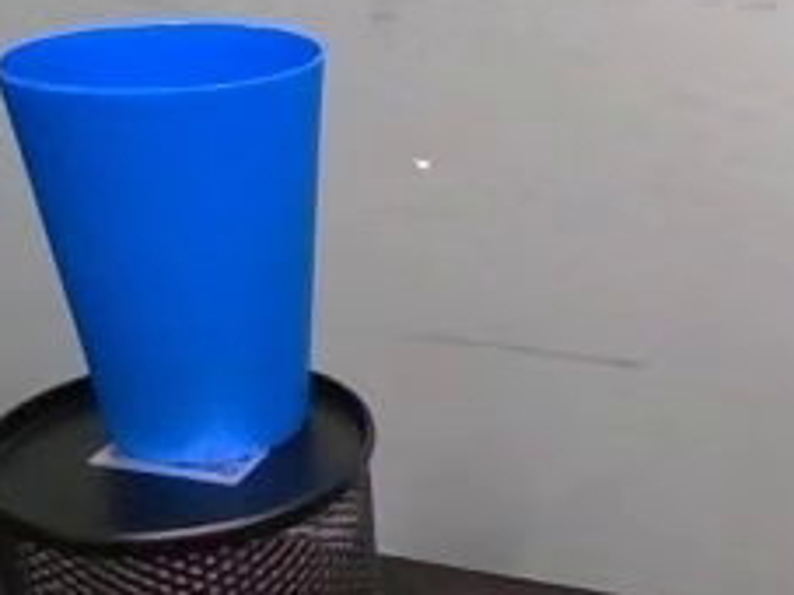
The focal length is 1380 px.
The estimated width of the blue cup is 50 millimeters.
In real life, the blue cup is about 94 millimeters long.
